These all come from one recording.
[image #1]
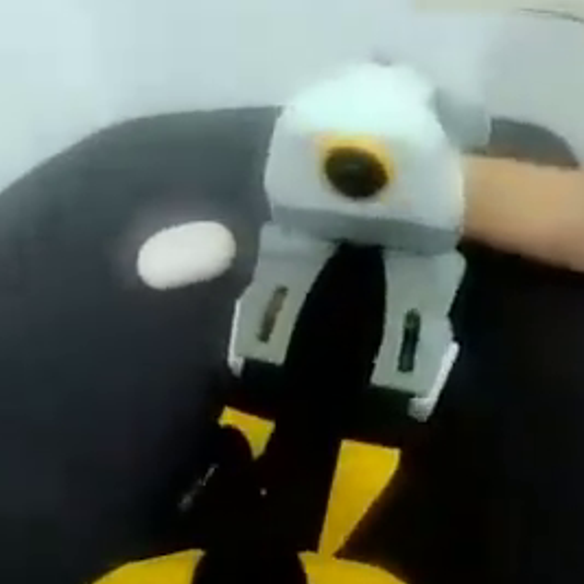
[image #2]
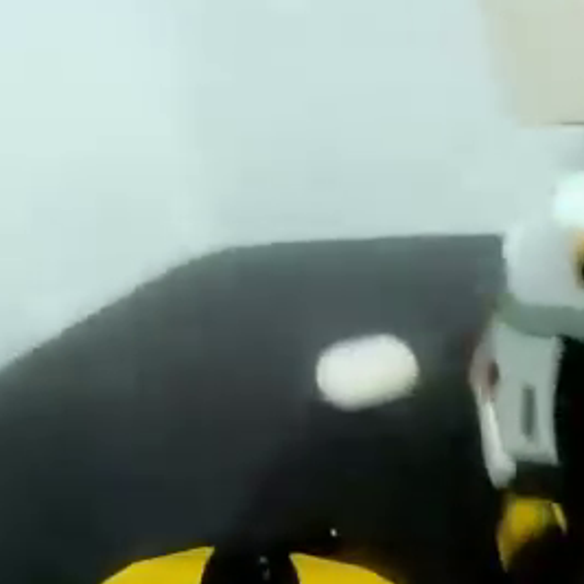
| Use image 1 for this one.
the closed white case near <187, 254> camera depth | 0.281 m |
